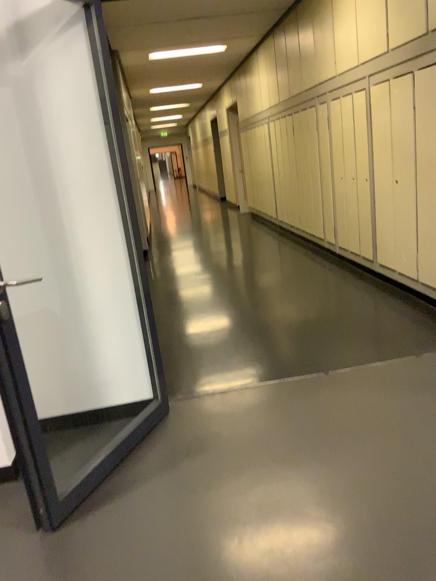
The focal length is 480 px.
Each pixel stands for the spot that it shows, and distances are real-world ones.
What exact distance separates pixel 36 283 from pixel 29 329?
10.2 inches

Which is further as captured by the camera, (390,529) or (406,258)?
(406,258)

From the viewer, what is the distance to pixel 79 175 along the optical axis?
8.04 ft

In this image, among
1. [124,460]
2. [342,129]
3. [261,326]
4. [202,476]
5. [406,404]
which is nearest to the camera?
[202,476]

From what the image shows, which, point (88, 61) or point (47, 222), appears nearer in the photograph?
point (88, 61)

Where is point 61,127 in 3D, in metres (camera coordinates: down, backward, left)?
(-0.78, -2.39, 0.77)

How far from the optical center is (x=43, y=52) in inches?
90.4

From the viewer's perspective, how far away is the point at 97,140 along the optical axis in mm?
2418

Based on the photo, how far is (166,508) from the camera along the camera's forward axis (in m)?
2.02

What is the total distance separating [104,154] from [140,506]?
5.43 feet

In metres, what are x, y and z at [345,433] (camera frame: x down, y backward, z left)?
(0.74, -2.38, -0.63)

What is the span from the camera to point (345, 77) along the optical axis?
449 centimetres

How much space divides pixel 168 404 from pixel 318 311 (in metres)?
1.77

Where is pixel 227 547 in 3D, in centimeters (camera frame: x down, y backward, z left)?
(97, -178, -4)

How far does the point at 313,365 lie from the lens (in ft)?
10.3

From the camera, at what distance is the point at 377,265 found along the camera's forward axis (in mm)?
4605

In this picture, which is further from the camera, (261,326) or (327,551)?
(261,326)

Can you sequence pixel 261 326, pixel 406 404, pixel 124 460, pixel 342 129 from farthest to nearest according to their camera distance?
pixel 342 129 > pixel 261 326 > pixel 406 404 > pixel 124 460

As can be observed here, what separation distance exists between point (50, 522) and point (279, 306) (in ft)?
9.46

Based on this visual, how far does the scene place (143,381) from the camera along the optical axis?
109 inches

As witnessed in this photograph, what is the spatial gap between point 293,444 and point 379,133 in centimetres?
292

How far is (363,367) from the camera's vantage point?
9.96ft

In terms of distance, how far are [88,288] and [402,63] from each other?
9.48ft
